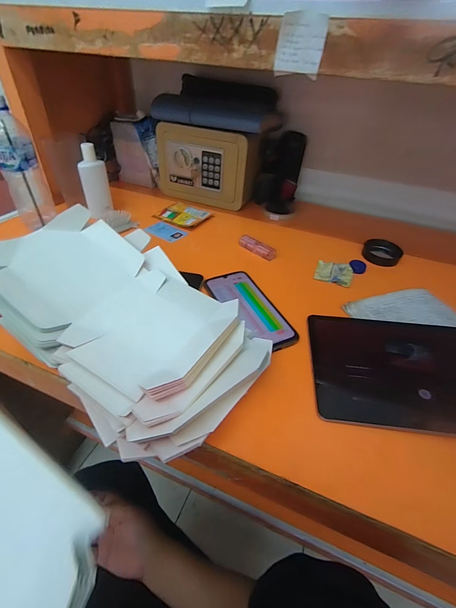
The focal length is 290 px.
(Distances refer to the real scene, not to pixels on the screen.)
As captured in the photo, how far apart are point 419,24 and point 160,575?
70.9 centimetres

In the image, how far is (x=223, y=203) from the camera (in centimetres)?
71.8

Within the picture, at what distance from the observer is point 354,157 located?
751mm

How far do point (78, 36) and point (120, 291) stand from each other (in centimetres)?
39.9

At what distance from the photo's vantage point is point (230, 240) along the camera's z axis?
605mm

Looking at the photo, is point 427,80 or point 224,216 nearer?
point 427,80

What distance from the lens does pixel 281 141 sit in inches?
27.63

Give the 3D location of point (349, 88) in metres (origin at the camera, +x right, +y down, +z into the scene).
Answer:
(0.282, -0.501, 0.675)

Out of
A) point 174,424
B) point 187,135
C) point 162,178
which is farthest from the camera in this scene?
point 162,178

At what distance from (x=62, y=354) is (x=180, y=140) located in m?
0.551

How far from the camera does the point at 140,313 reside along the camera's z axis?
38.6 centimetres

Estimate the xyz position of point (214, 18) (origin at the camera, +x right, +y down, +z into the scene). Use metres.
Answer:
(-0.017, -0.364, 0.371)

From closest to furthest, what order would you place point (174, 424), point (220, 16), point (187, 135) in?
point (174, 424), point (220, 16), point (187, 135)

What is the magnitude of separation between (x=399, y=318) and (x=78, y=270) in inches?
18.79

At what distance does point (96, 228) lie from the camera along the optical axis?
44.3 centimetres

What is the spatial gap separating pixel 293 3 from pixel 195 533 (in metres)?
1.259

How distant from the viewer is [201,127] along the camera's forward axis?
63.1 centimetres

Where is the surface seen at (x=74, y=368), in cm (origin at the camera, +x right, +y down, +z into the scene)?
(-16.7, 7.0, 31.6)

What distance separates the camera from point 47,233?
1.348ft

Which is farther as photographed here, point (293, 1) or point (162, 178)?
point (162, 178)

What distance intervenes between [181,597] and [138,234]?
1.592 feet

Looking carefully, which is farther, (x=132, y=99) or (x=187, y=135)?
(x=132, y=99)

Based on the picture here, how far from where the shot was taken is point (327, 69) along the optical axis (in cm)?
36.1
